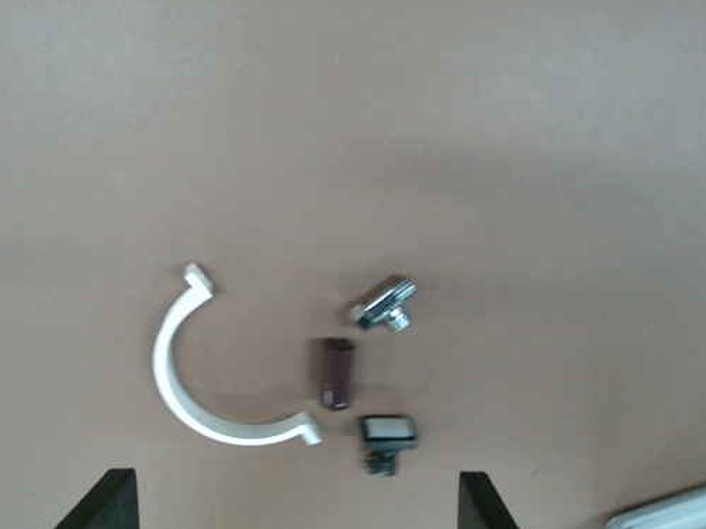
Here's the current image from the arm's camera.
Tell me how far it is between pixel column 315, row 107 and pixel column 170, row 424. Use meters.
0.313
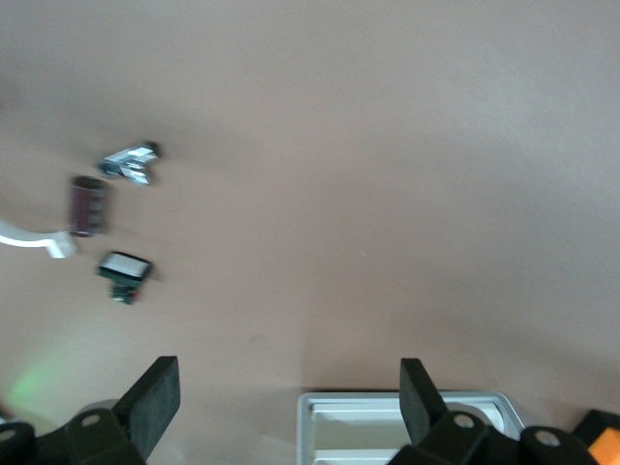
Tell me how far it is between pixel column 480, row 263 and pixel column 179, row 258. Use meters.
0.353
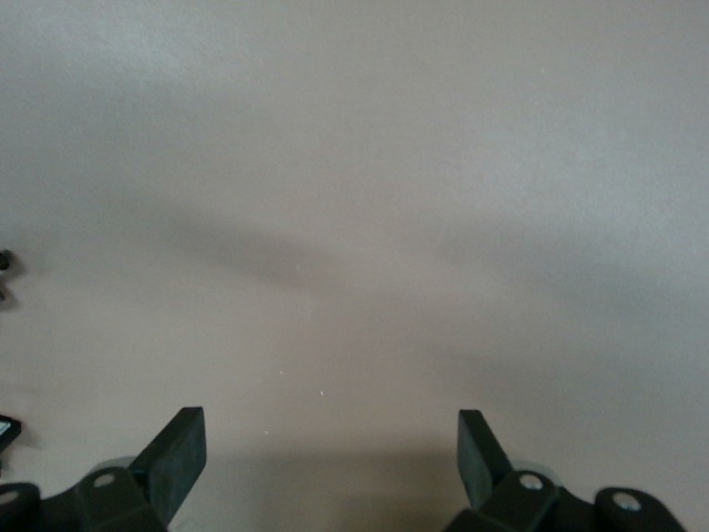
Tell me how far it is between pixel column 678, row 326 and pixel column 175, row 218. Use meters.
0.381
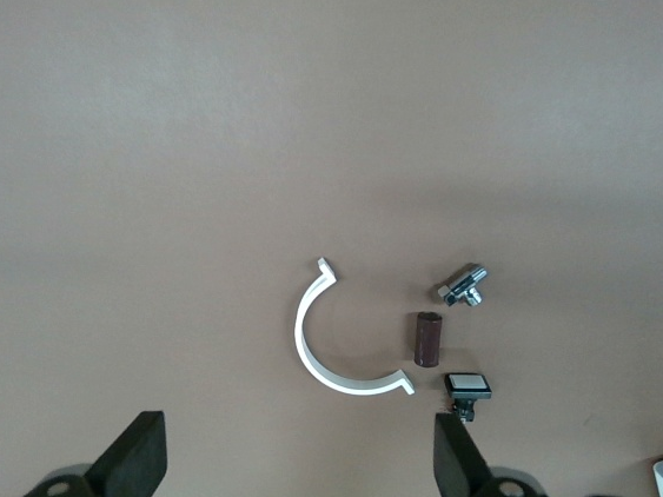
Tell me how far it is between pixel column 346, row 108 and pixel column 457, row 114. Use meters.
0.120
